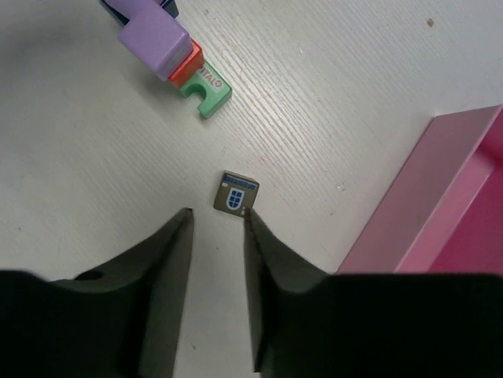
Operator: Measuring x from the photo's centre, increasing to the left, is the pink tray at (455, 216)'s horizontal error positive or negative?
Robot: negative
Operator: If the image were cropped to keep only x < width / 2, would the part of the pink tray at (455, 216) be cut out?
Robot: yes
